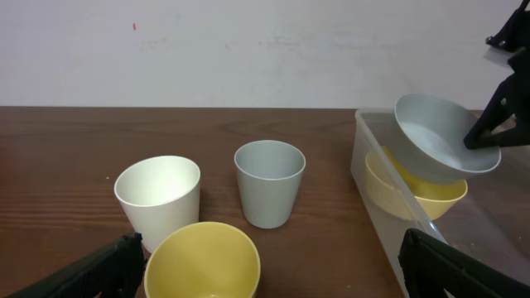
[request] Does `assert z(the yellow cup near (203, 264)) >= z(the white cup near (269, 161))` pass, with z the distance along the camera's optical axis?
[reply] no
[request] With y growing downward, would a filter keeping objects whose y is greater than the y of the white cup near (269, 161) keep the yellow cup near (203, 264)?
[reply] yes
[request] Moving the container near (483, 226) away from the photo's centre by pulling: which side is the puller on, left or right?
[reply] right
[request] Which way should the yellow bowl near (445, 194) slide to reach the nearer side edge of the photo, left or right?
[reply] right
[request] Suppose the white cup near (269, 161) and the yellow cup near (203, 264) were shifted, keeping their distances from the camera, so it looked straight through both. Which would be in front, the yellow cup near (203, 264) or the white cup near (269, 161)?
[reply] the yellow cup
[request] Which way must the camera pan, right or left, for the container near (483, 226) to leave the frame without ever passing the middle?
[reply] left
